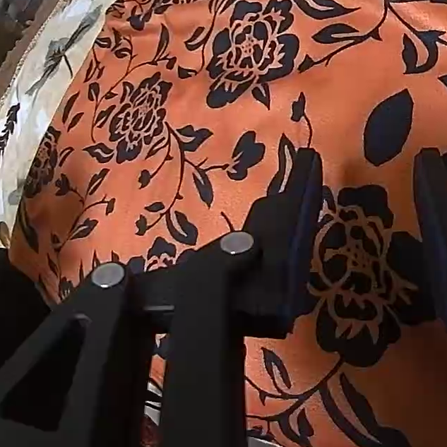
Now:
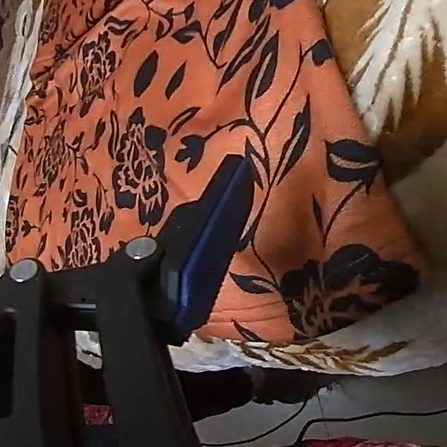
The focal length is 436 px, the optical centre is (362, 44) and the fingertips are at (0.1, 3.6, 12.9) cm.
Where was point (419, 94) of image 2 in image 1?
out of view
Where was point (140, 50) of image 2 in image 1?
[366, 71]
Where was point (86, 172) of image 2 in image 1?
[205, 199]
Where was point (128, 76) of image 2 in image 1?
[341, 107]
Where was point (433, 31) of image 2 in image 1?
out of view
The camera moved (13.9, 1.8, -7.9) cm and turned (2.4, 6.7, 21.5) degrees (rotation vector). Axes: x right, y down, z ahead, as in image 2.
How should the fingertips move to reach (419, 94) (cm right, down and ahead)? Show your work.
In image 1: out of view, so can't triangulate
Estimated depth ≈ 15.4 cm
Right of the camera = (x − centre x) × depth ÷ focal length = (419 − 362) × 15.4 ÷ 436 = 2.0 cm
Down from the camera = (y − centre y) × depth ÷ focal length = (94 − 44) × 15.4 ÷ 436 = 1.8 cm
Offset = (right, down, depth) − fingertips = (2.0, 1.8, 15.4) − (0.1, 3.6, 12.9) = (1.9, -1.8, 2.5) cm
Between the fingers? no
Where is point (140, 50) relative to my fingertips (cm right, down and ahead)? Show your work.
In image 1: (366, 71)
Lens distortion: too large to triangulate
Estimated depth ≈ 26.9 cm
Right of the camera ≈ -15.2 cm
Down from the camera ≈ 0.4 cm
Offset = (right, down, depth) − fingertips = (-15.2, 0.4, 26.9) − (0.1, 3.6, 12.9) = (-15.3, -3.2, 14.0) cm
Between the fingers? no
